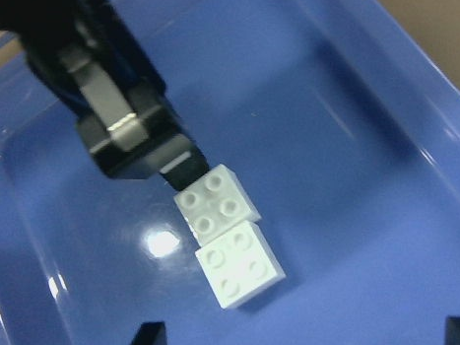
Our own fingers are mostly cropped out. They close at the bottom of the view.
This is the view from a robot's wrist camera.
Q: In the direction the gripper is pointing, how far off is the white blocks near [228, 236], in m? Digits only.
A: 0.069
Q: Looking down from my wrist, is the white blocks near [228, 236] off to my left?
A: Yes
